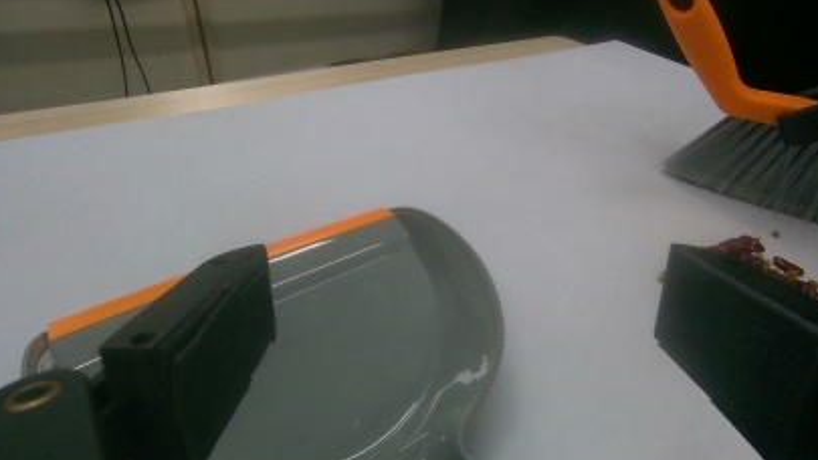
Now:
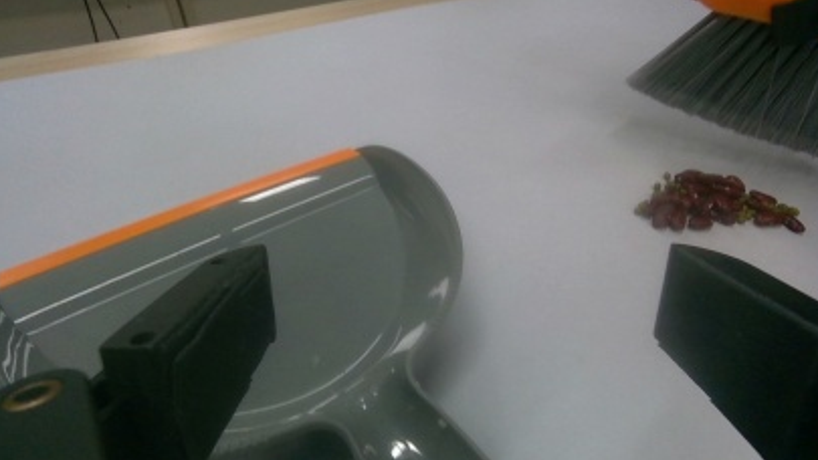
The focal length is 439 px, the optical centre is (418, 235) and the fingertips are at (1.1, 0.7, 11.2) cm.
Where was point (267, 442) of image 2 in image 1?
out of view
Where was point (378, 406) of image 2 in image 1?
out of view
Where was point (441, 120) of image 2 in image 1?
[470, 182]
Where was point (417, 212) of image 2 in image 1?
[452, 277]
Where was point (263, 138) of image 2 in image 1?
[296, 195]
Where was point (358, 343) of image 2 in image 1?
[397, 408]
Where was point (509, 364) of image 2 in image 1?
[549, 433]
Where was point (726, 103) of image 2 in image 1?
[749, 185]
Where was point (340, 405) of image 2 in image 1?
out of view
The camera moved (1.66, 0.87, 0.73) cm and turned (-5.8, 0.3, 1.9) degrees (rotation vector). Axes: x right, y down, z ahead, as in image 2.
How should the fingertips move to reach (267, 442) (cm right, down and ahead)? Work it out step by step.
Same point in image 1: out of view, so can't triangulate
Depth ~ 14.7 cm
Right of the camera = (x - centre x) * depth / focal length = (267 - 418) * 14.7 / 439 = -5.1 cm
Down from the camera = (y - centre y) * depth / focal length = (442 - 235) * 14.7 / 439 = 6.9 cm
From the fingertips = (right, down, depth) - fingertips = (-5.1, 6.9, 14.7) - (1.1, 0.7, 11.2) = (-6.2, 6.2, 3.5) cm
Between the fingers? no
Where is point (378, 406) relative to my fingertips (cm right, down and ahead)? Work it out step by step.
Same point in image 1: out of view, so can't triangulate
Depth ~ 12.6 cm
Right of the camera = (x - centre x) * depth / focal length = (378 - 418) * 12.6 / 439 = -1.1 cm
Down from the camera = (y - centre y) * depth / focal length = (406 - 235) * 12.6 / 439 = 4.9 cm
From the fingertips = (right, down, depth) - fingertips = (-1.1, 4.9, 12.6) - (1.1, 0.7, 11.2) = (-2.2, 4.2, 1.4) cm
Between the fingers? no
